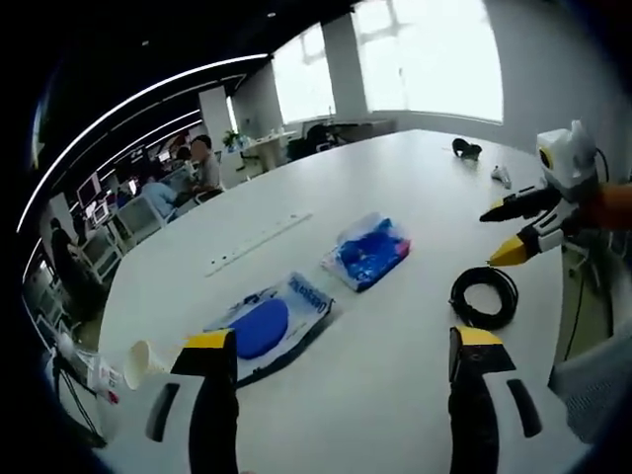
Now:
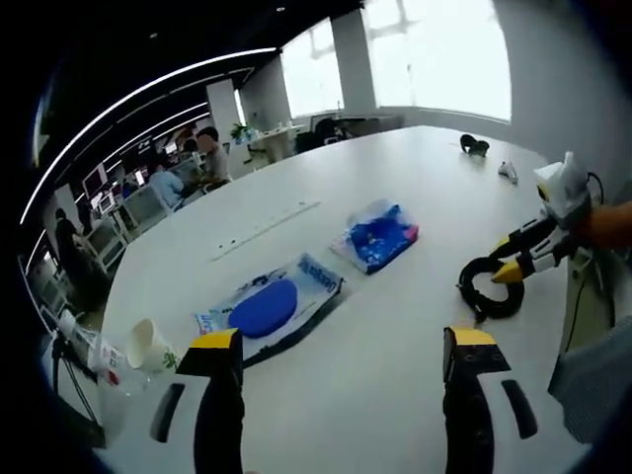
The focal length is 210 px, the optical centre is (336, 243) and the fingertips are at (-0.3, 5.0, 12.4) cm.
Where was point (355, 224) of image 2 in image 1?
[344, 242]
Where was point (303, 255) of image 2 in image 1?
[293, 274]
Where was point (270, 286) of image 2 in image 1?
[261, 306]
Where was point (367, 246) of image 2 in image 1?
[358, 262]
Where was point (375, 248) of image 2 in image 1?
[366, 264]
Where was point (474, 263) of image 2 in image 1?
[466, 274]
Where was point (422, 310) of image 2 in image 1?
[413, 326]
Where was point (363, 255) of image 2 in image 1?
[354, 272]
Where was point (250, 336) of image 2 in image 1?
[243, 357]
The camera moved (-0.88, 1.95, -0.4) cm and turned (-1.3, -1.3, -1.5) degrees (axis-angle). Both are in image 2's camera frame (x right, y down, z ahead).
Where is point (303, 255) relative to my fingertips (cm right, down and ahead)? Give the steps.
Same point in image 1: (293, 274)
Lens distortion: small
Corrected for the turn = (293, 274) rotated by (1.3, 1.3, 1.5) degrees = (297, 268)
Disparity in y = 268 - 255 = 13 px
Pixels from centre = 268 - 243 = 25 px
Depth = (focal length × move down - pixels from centre × move ahead) / disparity = (210 × 1.95 - 25 × (-0.4)) / 13 = (409.5 - (-10)) / 13 = 419.5 / 13 = 32.3 cm
Right of the camera = (x - centre x) × depth / focal length = (303 - 336) × 32.3 / 210 = -5.1 cm
Down from the camera = (y - centre y) × depth / focal length = (255 - 243) × 32.3 / 210 = 1.8 cm
Offset = (right, down, depth) - fingertips = (-5.1, 1.8, 32.3) - (-0.3, 5.0, 12.4) = (-4.8, -3.2, 19.9) cm
Between the fingers? no
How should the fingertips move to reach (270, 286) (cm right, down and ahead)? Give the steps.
Same point in image 1: (261, 306)
Lens distortion: too large to triangulate
Estimated depth ≈ 29.8 cm
Right of the camera ≈ -9.9 cm
Down from the camera ≈ 6.5 cm
Offset = (right, down, depth) - fingertips = (-9.9, 6.5, 29.8) - (-0.3, 5.0, 12.4) = (-9.6, 1.5, 17.4) cm
Between the fingers? no
